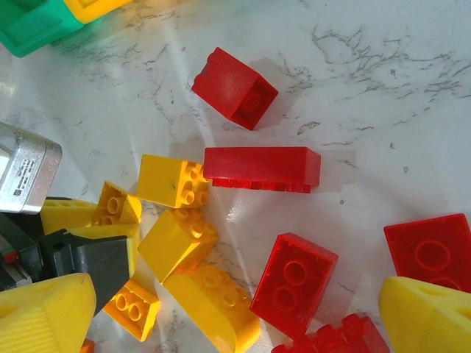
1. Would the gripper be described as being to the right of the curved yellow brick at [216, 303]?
yes
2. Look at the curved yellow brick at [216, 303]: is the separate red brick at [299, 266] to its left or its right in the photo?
right
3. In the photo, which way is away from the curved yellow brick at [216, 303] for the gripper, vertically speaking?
up
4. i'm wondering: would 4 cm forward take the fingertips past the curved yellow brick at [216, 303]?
no
